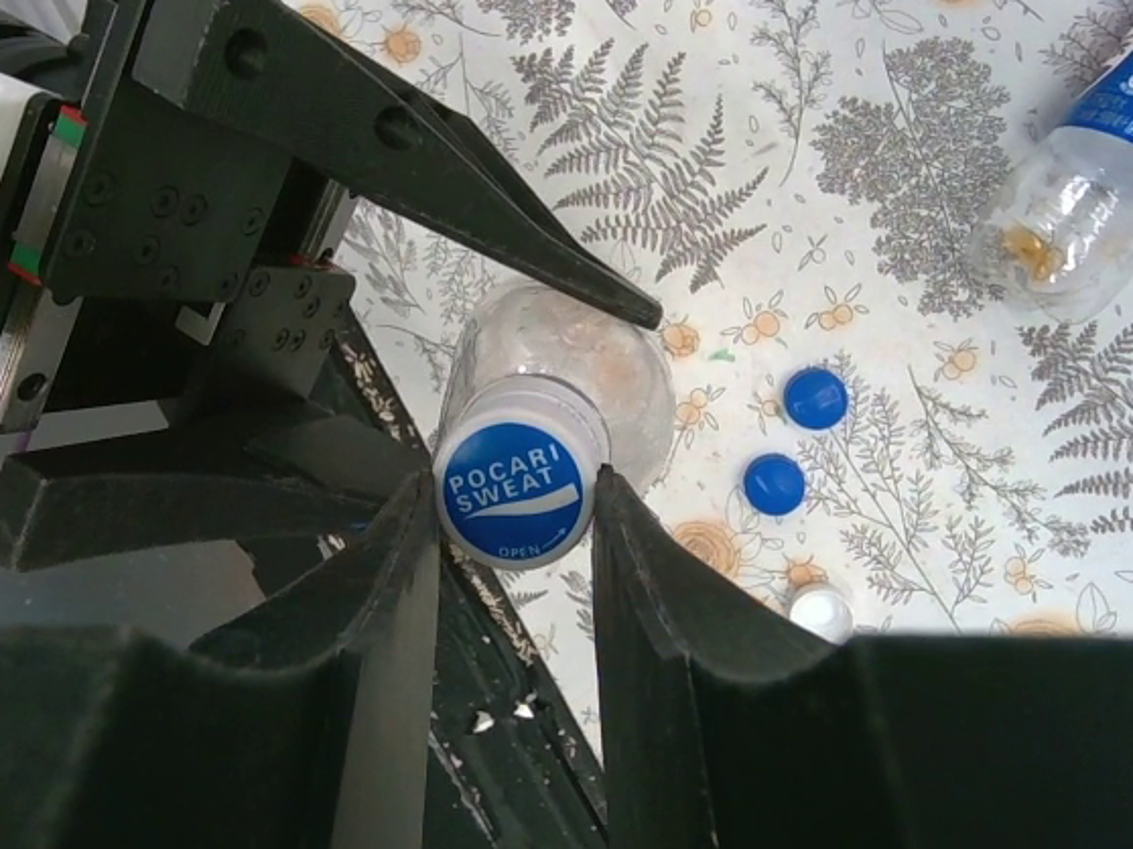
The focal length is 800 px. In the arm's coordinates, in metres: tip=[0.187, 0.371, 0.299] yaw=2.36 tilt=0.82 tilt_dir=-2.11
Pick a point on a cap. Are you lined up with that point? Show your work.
Cap: at (520, 484)
Spot straight below the gripper: (521, 489)
Offset right in the picture ≈ 0.003 m
Offset up in the picture ≈ 0.003 m
Picture right, in the arm's axes = (cos(yaw), sin(yaw)) = (cos(2.36), sin(2.36)) = (-0.710, 0.704)
Picture up, in the arm's axes = (-sin(yaw), cos(yaw)) = (-0.704, -0.710)
Move = offset right · picture right + offset up · picture up = 0.003 · (-0.710, 0.704) + 0.003 · (-0.704, -0.710) = (-0.004, 0.000) m
Target = tip + move = (0.187, 0.371) + (-0.004, 0.000) = (0.183, 0.371) m
Length of the move = √((-0.004)² + 0.000²) = 0.004 m
Lined up (within 0.02 m)? 0.004 < 0.02, so yes
